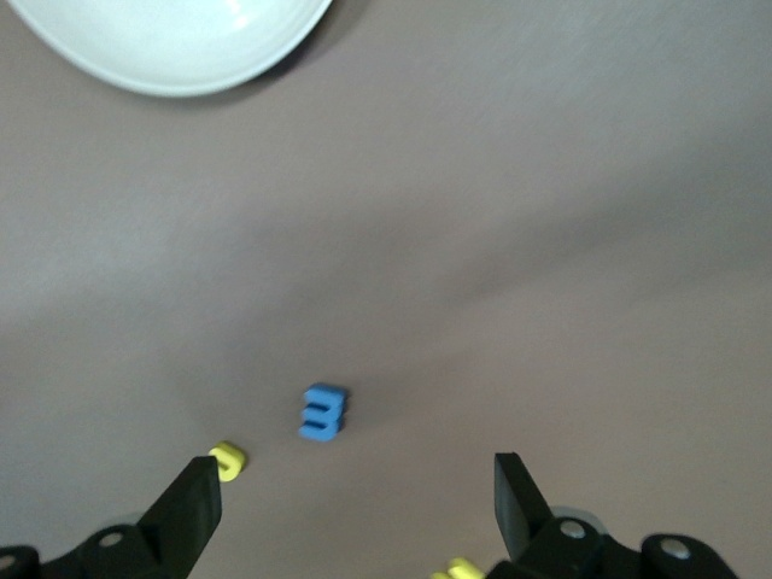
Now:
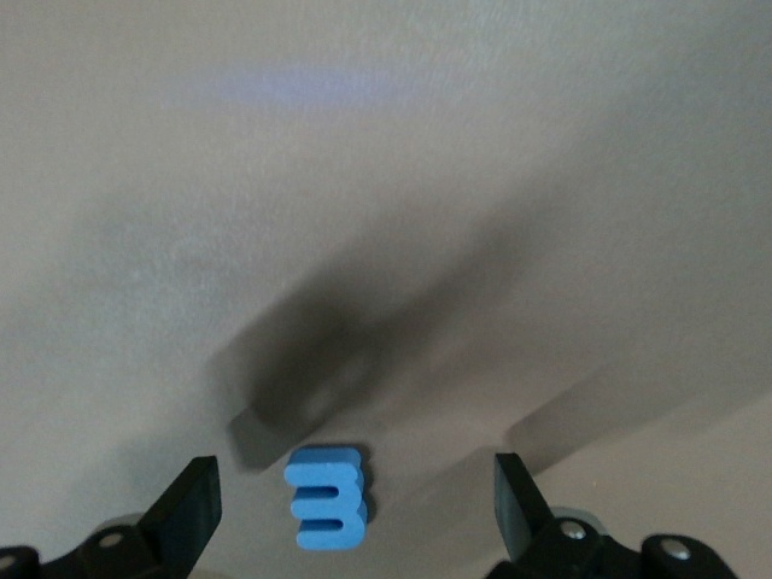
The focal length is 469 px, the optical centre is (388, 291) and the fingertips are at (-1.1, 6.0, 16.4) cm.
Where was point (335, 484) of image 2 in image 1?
[329, 404]
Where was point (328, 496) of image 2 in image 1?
[323, 410]
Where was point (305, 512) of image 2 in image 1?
[309, 416]
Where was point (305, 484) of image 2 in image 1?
[315, 401]
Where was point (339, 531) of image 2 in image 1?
[322, 430]
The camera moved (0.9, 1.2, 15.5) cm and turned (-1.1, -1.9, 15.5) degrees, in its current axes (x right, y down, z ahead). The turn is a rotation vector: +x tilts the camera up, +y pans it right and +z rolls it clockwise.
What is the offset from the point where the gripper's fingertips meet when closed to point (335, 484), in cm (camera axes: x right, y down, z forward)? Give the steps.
Match in image 1: (329, 404)
Lens distortion: small
With the camera's turn undone = (329, 404) rotated by (1.1, 1.9, -15.5) degrees = (376, 404)
Parallax in y = 404 − 484 = -80 px
Pixels from centre = 404 − 291 = 113 px
Depth = (focal length × move down − pixels from centre × move ahead) ÷ parallax = (469 × 1.2 − 113 × 15.5) ÷ (-80) = (562.8 − 1751.5) ÷ (-80) = -1188.7 ÷ (-80) = 14.9 cm
Right of the camera = (x − centre x) × depth ÷ focal length = (335 − 388) × 14.9 ÷ 469 = -1.7 cm
Down from the camera = (y − centre y) × depth ÷ focal length = (484 − 291) × 14.9 ÷ 469 = 6.1 cm
From the fingertips = (right, down, depth) − fingertips = (-1.7, 6.1, 14.9) − (-1.1, 6.0, 16.4) = (-0.6, 0.1, -1.5) cm
Between the fingers? yes
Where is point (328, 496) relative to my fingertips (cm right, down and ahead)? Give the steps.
Match in image 1: (323, 410)
Lens distortion: small
With the camera's turn undone = (323, 410) rotated by (1.1, 1.9, -15.5) degrees = (372, 411)
Parallax in y = 411 − 496 = -85 px
Pixels from centre = 411 − 291 = 120 px
Depth = (focal length × move down − pixels from centre × move ahead) ÷ parallax = (469 × 1.2 − 120 × 15.5) ÷ (-85) = (562.8 − 1860) ÷ (-85) = -1297.2 ÷ (-85) = 15.3 cm
Right of the camera = (x − centre x) × depth ÷ focal length = (328 − 388) × 15.3 ÷ 469 = -2.0 cm
Down from the camera = (y − centre y) × depth ÷ focal length = (496 − 291) × 15.3 ÷ 469 = 6.7 cm
From the fingertips = (right, down, depth) − fingertips = (-2.0, 6.7, 15.3) − (-1.1, 6.0, 16.4) = (-0.9, 0.7, -1.1) cm
Between the fingers? yes
